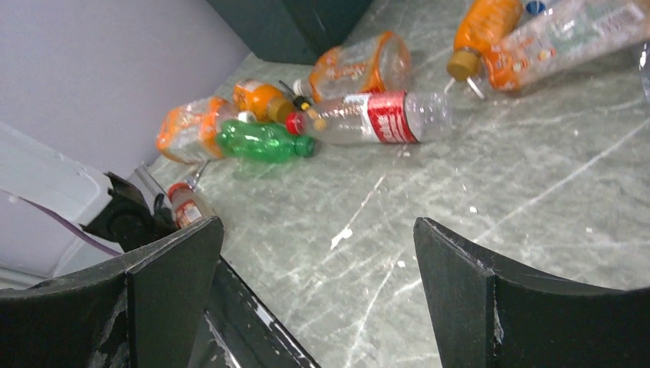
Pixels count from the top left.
**Question:** Calculate the distance from the spot at (139, 309) to the spot at (76, 214). (in inches) Reply in plain English.
**Answer:** Straight line: 15.4 inches.

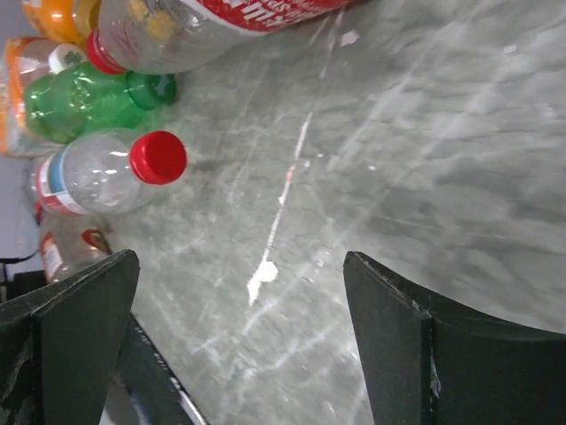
**Question:** Calculate the distance from the spot at (133, 319) to the spot at (170, 258). (in inches) Reply in plain English.
**Answer:** Straight line: 3.6 inches.

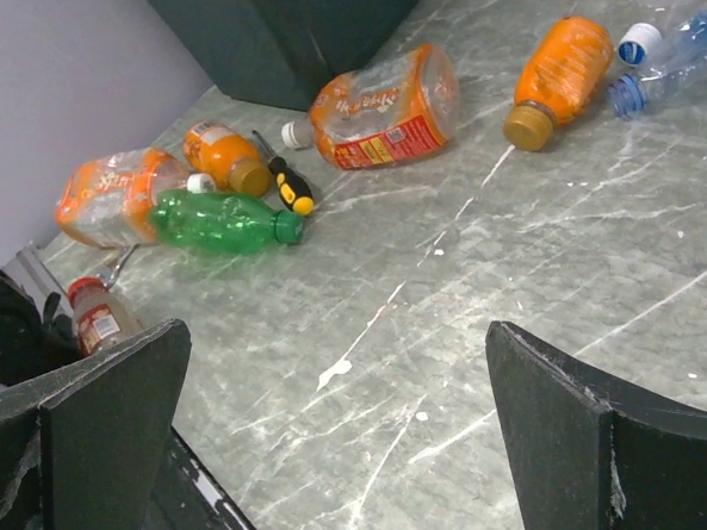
**Question:** Calculate the distance from the spot at (570, 315) to the spot at (32, 527). (in inches) Reply in plain English.
**Answer:** Straight line: 13.8 inches.

